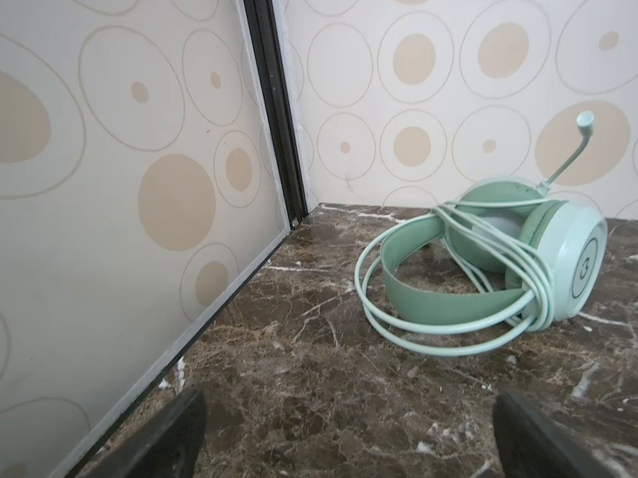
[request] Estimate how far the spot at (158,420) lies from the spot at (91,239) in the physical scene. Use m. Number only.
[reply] 0.264
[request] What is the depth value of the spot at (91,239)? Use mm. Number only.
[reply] 285
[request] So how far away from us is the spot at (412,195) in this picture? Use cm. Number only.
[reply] 48.5
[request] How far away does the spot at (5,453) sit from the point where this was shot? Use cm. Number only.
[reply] 24.5
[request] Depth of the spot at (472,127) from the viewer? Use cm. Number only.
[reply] 40.5
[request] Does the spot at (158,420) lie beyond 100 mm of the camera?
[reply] nope
